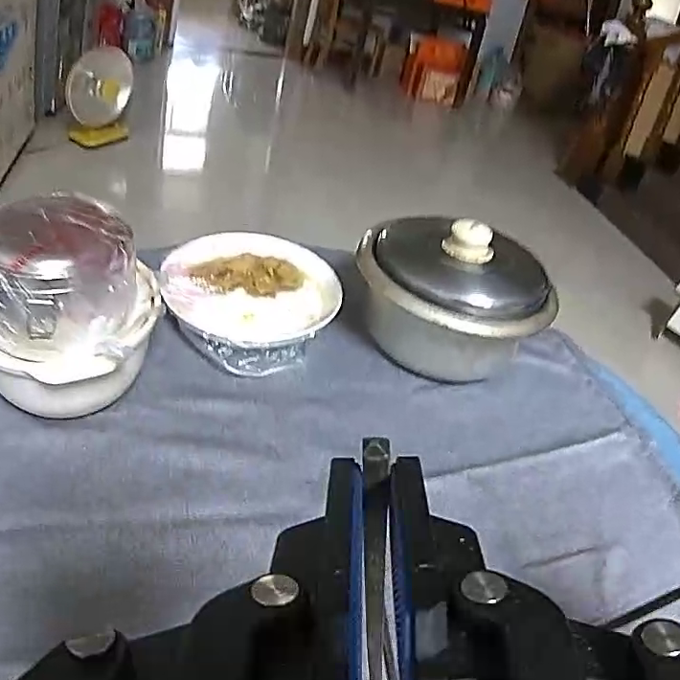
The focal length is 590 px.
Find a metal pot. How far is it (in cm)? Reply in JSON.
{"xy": [453, 291], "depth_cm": 56.0}
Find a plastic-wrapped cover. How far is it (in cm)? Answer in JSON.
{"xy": [43, 274], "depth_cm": 38.4}
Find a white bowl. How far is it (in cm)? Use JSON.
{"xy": [49, 386], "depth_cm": 41.4}
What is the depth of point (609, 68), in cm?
282.2
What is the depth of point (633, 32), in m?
2.664
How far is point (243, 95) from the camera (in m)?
3.341
